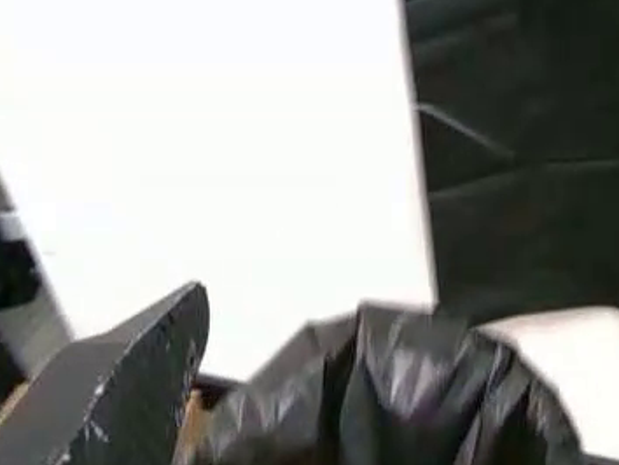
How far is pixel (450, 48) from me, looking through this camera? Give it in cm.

Roughly 42.5 cm.

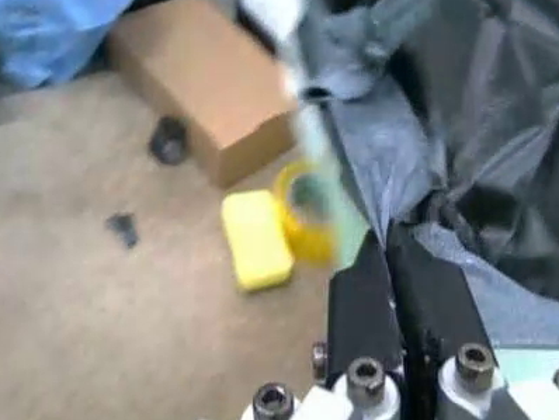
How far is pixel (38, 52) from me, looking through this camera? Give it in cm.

Roughly 72.4 cm.

